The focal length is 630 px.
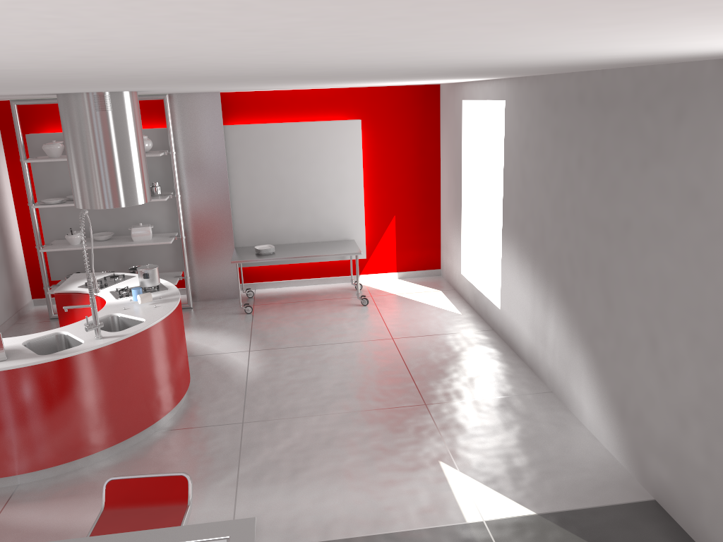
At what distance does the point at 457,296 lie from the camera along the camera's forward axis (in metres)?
7.92

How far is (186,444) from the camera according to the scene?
4.73 meters

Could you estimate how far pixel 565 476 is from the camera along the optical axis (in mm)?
4175

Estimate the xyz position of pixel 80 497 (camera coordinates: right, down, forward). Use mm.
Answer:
(-1860, 1500, 4150)

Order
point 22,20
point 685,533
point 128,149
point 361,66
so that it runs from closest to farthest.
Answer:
point 22,20
point 361,66
point 685,533
point 128,149

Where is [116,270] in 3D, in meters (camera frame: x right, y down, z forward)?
(-3.11, 0.00, 7.94)

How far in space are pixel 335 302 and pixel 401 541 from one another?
4.45 m

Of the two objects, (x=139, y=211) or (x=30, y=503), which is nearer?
(x=30, y=503)

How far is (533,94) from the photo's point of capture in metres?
5.28

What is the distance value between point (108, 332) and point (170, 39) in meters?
3.93

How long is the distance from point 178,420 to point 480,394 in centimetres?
252

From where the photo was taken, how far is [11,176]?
7770 mm

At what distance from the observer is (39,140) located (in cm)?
743

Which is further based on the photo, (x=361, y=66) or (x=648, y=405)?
(x=648, y=405)

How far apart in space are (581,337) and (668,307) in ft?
3.78

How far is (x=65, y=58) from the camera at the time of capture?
1.46 m

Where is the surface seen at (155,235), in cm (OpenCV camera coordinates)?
(-255, -44, 775)

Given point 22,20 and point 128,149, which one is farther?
point 128,149

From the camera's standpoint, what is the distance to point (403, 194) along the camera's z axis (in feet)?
27.9

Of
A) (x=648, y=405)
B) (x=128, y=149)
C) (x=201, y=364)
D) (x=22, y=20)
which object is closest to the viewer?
(x=22, y=20)

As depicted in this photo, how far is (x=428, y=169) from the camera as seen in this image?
8451 millimetres

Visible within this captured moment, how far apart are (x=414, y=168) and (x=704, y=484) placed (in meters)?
5.73

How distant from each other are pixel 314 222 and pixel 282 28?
281 inches
